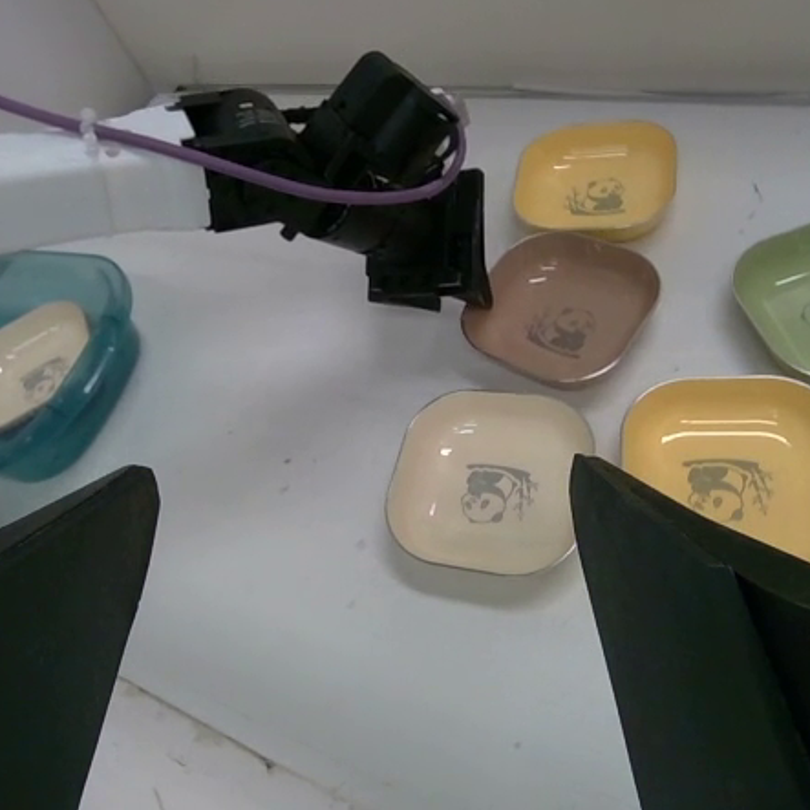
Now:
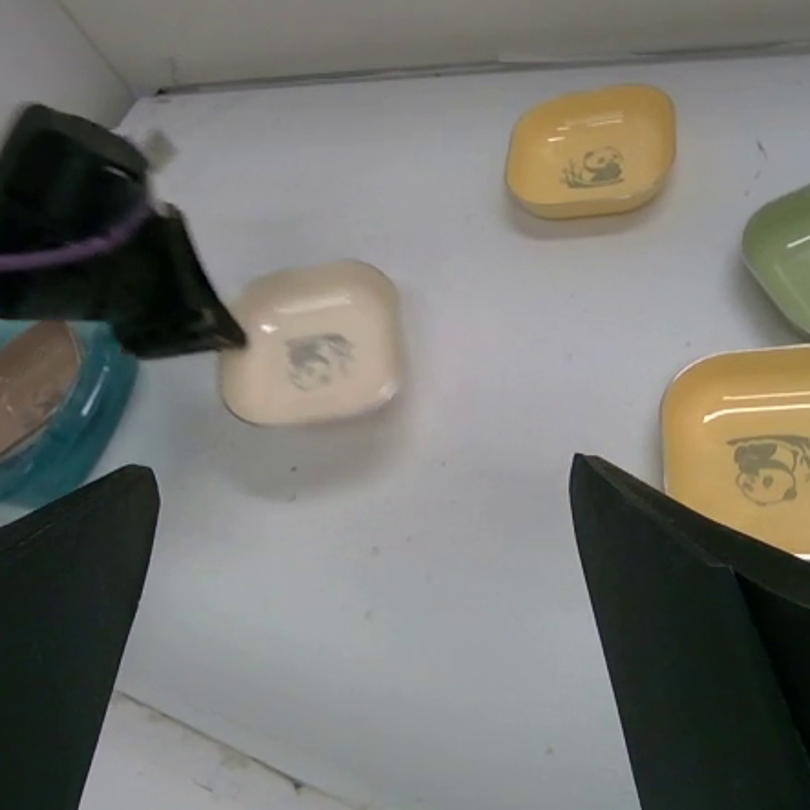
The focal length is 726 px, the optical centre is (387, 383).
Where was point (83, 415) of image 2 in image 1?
[85, 393]
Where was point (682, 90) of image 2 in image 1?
[686, 130]
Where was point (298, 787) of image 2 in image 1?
[270, 766]
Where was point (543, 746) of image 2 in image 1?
[511, 740]
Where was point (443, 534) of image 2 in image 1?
[428, 533]
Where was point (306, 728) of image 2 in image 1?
[281, 710]
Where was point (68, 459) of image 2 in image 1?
[67, 434]
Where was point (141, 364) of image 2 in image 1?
[146, 349]
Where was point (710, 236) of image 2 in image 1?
[703, 269]
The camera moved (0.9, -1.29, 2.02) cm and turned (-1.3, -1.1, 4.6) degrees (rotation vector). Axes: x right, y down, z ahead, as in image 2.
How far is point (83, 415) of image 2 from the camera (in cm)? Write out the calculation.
Match in image 1: (85, 393)
Lens distortion: small
Corrected for the turn = (85, 393) rotated by (1.3, 1.1, -4.6) degrees = (102, 400)
Disparity in x = 102 - 83 = 19 px
Pixels from centre = 102 - 387 = -285 px
Depth = (focal length * move right - pixels from centre * move ahead) / disparity = (726 * 0.9 - (-285) * 2.02) / 19 = (653.4 - (-575.7)) / 19 = 1229.1 / 19 = 64.7 cm
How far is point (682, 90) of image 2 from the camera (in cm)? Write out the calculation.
Match in image 1: (686, 130)
Lens distortion: small
Corrected for the turn = (686, 130) rotated by (1.3, 1.1, -4.6) degrees = (683, 85)
Disparity in y = 85 - 90 = -5 px, too small to triangulate
Depth ≈ 67.1 cm
